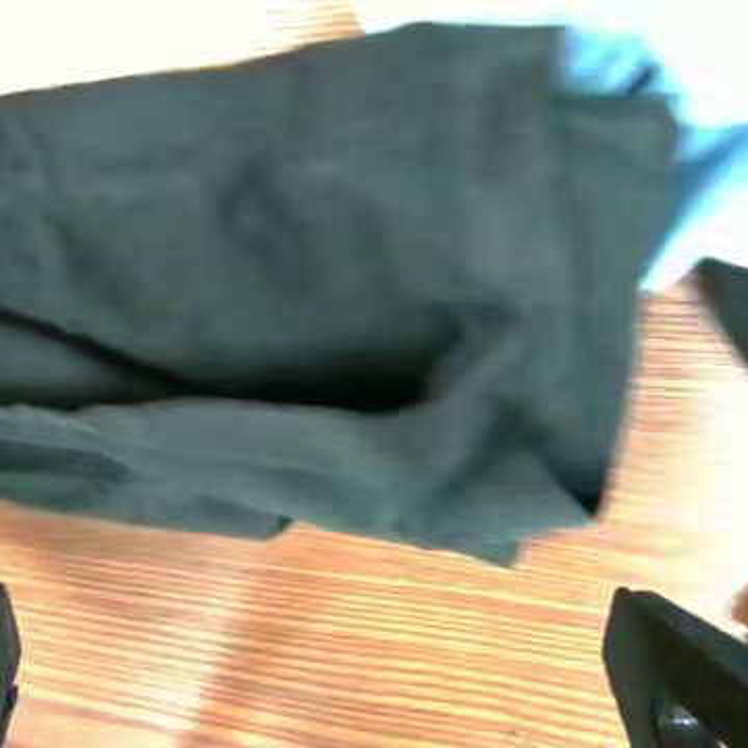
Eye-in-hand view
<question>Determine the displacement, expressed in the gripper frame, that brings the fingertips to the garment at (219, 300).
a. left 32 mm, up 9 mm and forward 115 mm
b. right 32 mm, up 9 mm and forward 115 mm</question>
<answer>a</answer>
